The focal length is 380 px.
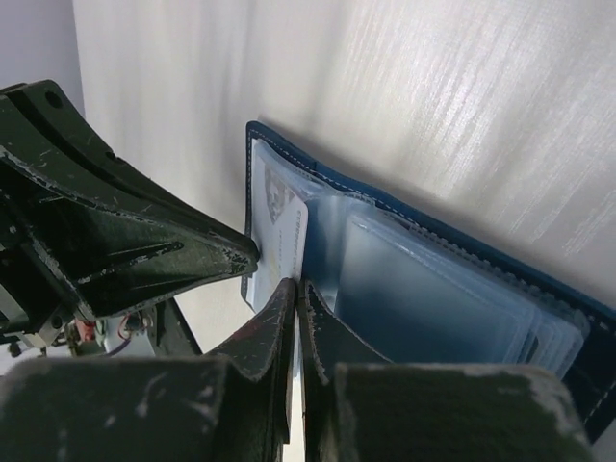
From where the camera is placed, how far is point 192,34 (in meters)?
0.214

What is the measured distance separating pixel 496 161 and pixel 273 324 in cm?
6.8

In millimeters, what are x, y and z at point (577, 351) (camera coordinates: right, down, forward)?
(56, 25, 78)

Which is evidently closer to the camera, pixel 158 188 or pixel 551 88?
pixel 551 88

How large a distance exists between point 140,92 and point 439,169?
29.6cm

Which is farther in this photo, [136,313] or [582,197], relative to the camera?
[136,313]

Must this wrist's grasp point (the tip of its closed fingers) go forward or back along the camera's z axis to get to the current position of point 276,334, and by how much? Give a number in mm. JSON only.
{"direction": "back", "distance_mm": 60}

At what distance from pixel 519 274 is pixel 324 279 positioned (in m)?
0.067

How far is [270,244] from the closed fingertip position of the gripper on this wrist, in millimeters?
26

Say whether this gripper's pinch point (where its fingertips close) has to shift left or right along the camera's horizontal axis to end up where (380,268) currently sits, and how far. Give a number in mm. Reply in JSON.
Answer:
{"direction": "right", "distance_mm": 26}

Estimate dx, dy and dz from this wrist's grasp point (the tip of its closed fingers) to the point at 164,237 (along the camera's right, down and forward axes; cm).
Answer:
(-6.1, -1.9, 1.9)

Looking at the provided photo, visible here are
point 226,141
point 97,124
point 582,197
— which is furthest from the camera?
point 97,124

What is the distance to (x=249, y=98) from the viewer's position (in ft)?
0.580

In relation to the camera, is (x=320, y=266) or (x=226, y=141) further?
(x=226, y=141)

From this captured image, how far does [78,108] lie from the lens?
0.576 metres

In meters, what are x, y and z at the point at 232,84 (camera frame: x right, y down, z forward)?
(-0.038, -0.075, 0.188)

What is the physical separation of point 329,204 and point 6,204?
0.122 meters

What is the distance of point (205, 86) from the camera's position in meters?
0.212

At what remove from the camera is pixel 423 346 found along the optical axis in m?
0.111

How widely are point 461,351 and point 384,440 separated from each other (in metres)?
0.081

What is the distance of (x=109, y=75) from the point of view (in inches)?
15.45

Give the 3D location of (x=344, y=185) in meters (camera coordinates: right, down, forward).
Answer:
(0.012, -0.017, 0.128)

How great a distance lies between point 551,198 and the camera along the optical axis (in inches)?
3.26

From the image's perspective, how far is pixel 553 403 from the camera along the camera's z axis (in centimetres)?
3.2

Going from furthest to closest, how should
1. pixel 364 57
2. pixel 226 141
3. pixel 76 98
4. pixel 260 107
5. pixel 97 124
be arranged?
pixel 76 98
pixel 97 124
pixel 226 141
pixel 260 107
pixel 364 57

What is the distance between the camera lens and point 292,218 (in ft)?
0.456

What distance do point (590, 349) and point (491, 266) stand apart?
0.085ft
